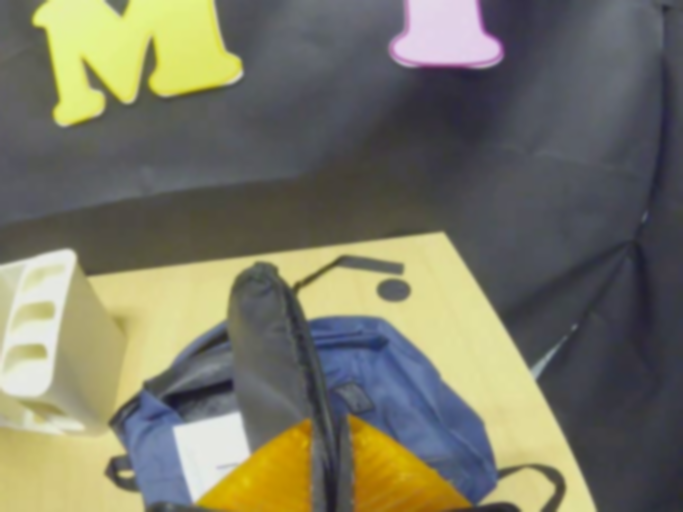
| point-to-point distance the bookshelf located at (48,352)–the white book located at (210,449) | 233 mm |
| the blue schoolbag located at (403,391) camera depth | 384 mm |
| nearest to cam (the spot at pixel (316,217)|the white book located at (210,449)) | the white book located at (210,449) |
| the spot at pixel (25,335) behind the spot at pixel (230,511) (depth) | 285 mm |
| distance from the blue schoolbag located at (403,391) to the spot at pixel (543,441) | 201 mm |
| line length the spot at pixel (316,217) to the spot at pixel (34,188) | 586 mm |
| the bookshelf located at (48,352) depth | 319 mm |
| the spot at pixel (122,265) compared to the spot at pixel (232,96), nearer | the spot at pixel (232,96) |
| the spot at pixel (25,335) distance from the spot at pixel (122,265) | 359 mm |
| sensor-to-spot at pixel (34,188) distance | 550 mm |
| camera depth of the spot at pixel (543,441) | 354 mm |
